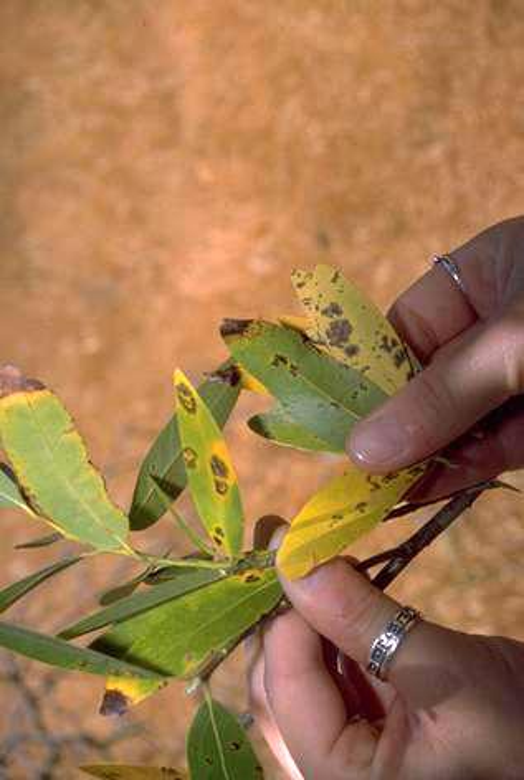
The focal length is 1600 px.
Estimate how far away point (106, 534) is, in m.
0.39
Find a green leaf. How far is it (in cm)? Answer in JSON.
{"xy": [209, 470], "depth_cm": 39.4}
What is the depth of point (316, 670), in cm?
45.0
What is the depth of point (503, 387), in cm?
43.1
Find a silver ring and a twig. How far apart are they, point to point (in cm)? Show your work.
Silver ring: at (390, 642), depth: about 42.3 cm
Twig: at (420, 537), depth: about 43.3 cm
Gap in the image plane: about 2.8 cm
Depth gap = 43.3 - 42.3 = 1.0 cm
Straight-line distance = sqrt(gap in the image plane^2 + depth gap^2) = sqrt(2.8^2 + 1.0^2) = 3.0 cm
